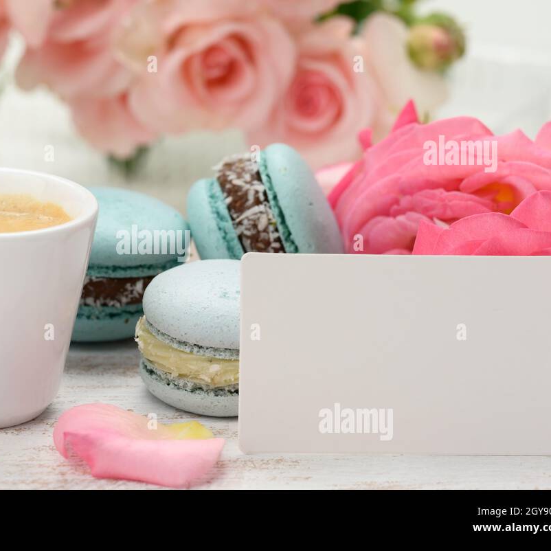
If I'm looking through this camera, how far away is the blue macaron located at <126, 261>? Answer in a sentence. The blue macaron located at <126, 261> sits about 446 mm away.
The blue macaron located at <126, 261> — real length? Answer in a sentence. It measures roughly 46 mm.
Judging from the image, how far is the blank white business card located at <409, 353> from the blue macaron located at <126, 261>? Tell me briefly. 95 mm or so.
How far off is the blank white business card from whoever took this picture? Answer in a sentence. The blank white business card sits about 391 mm away.
